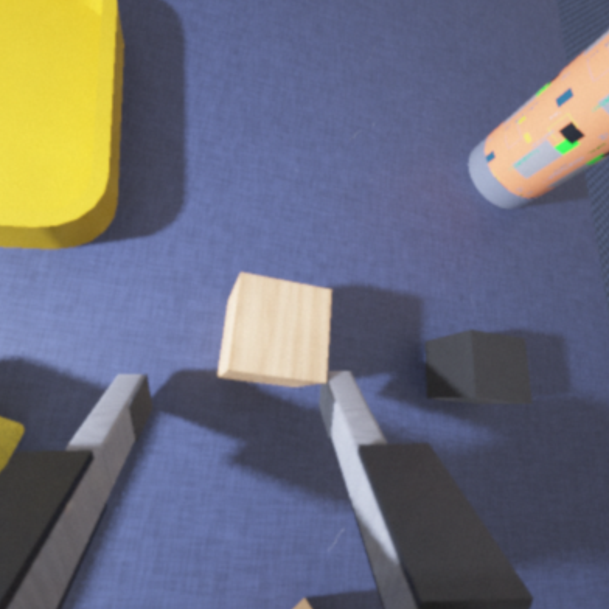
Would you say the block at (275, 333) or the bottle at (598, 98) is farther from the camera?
the bottle
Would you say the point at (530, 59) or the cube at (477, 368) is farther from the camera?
the point at (530, 59)
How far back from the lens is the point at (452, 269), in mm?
250mm
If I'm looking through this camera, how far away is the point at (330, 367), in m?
0.195m
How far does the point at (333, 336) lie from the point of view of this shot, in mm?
202mm
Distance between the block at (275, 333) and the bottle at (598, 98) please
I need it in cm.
22.3cm
